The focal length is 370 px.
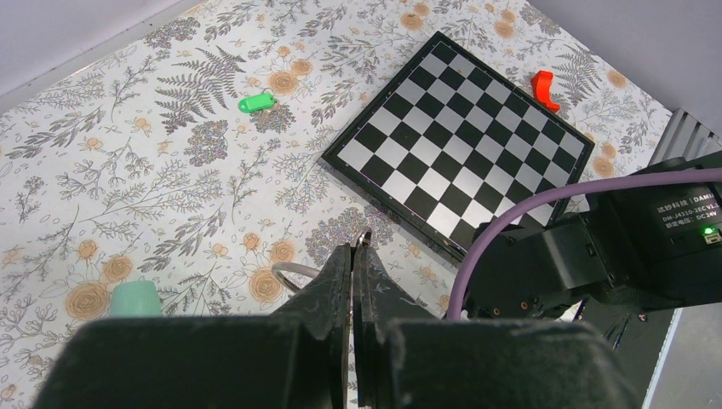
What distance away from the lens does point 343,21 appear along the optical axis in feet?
1.94

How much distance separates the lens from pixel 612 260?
239 mm

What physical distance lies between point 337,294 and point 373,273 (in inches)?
0.76

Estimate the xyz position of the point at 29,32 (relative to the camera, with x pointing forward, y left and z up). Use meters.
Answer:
(0.428, 0.393, 0.207)

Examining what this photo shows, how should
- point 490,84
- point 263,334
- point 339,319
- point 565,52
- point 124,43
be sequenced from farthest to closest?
point 565,52 → point 490,84 → point 124,43 → point 339,319 → point 263,334

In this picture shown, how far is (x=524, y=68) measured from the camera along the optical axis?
64.4cm

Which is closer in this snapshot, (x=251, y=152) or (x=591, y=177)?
(x=251, y=152)

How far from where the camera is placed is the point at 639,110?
2.202ft

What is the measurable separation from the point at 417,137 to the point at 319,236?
7.74 inches

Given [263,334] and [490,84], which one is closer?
[263,334]

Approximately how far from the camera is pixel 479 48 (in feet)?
2.09

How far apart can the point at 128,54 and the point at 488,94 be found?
523mm

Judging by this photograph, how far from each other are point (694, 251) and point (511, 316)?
11.0 centimetres

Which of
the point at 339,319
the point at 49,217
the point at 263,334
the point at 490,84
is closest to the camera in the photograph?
the point at 263,334

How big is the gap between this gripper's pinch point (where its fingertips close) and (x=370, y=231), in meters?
0.31

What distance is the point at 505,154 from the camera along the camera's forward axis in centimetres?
53.8

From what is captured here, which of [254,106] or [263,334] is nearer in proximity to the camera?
[263,334]

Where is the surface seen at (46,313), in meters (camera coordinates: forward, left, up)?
(0.367, 0.320, -0.107)

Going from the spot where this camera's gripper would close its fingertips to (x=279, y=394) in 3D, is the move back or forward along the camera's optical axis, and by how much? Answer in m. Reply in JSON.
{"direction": "back", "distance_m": 0.117}

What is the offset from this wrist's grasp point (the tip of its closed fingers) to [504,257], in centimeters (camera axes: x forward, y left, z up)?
(10.3, -10.0, -1.5)

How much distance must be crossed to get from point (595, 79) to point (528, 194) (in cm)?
33.3

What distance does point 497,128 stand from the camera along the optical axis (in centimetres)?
55.3

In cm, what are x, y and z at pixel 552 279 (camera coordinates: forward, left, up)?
(23.4, -12.3, -4.6)

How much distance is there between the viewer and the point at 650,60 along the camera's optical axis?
2.218 feet

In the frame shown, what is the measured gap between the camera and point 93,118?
44.8 cm

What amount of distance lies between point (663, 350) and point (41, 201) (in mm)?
804

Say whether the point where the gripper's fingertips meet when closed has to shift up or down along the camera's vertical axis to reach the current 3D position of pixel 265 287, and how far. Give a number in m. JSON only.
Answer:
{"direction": "down", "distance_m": 0.072}
